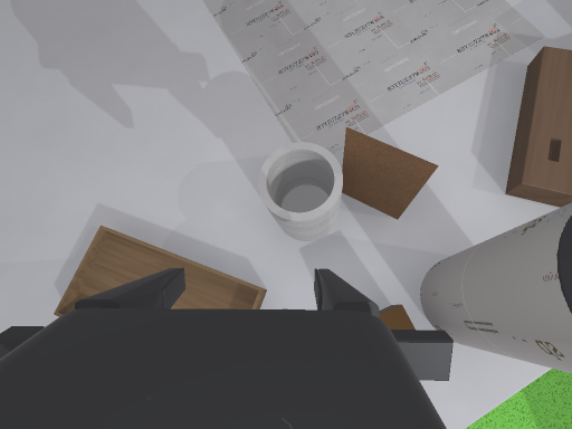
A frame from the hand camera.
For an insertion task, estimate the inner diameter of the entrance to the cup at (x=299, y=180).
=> 0.04 meters.
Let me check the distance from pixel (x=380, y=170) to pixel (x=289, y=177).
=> 0.06 meters.
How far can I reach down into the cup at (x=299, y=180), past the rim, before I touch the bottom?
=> 0.05 meters.
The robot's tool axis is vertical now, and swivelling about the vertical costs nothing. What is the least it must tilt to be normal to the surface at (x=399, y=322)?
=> 0°.
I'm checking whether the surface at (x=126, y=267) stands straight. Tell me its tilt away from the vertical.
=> 90°.
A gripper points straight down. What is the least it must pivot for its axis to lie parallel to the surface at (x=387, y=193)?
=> 0°.
